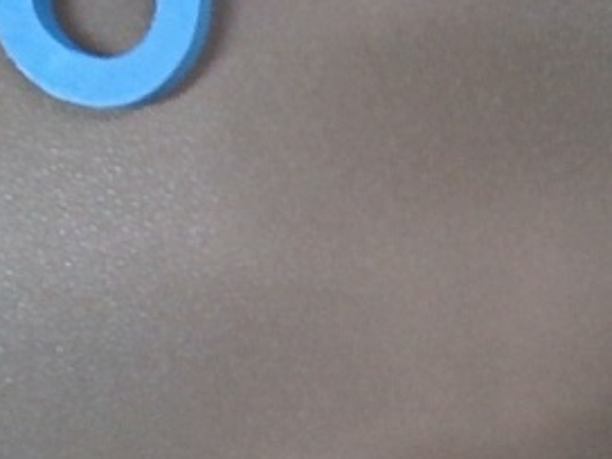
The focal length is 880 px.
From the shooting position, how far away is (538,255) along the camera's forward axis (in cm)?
14.0

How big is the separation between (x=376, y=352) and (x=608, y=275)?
0.040m

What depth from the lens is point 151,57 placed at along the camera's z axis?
0.139 metres

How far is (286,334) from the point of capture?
14.7 cm

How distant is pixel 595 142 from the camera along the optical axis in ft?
0.451

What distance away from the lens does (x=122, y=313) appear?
0.495 ft

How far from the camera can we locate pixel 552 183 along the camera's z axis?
5.47 inches

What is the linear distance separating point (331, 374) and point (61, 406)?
4.7 cm

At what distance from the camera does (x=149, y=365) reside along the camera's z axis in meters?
0.151

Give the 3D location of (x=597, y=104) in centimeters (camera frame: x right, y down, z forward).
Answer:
(4.6, -2.0, 13.7)

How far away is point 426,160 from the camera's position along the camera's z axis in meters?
0.142

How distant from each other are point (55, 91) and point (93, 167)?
14 mm

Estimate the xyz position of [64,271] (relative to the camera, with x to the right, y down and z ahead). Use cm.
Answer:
(-4.0, 0.7, 15.2)

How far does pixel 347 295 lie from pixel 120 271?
0.038m

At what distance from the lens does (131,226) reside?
149 mm

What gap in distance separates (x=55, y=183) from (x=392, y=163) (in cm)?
5.6

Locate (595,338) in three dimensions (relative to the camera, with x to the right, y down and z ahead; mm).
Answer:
(48, 18, 140)
